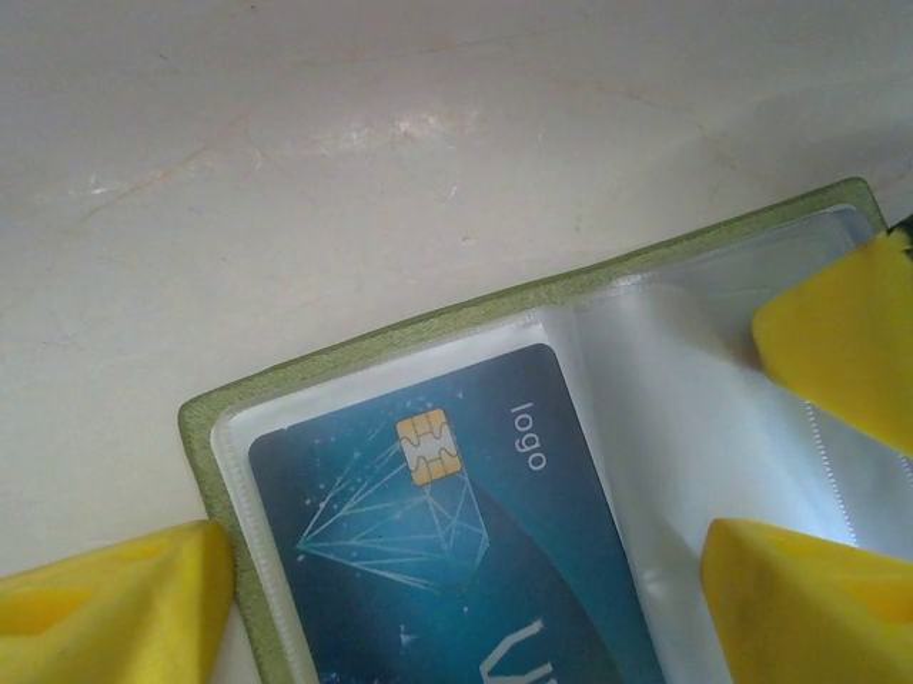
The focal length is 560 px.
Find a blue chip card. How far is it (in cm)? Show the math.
Location: (442, 526)
Edges: (297, 612), (609, 509)
Size in pixels = sqrt((609 - 297)**2 + (612 - 509)**2) = 329 px
True size ~ 5.6 cm
Depth = focal length * true size / size in pixels = 560 * 5.6 / 329 = 9.5 cm
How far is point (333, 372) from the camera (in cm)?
10.4
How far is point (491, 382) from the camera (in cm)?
9.9
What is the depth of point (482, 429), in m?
0.098
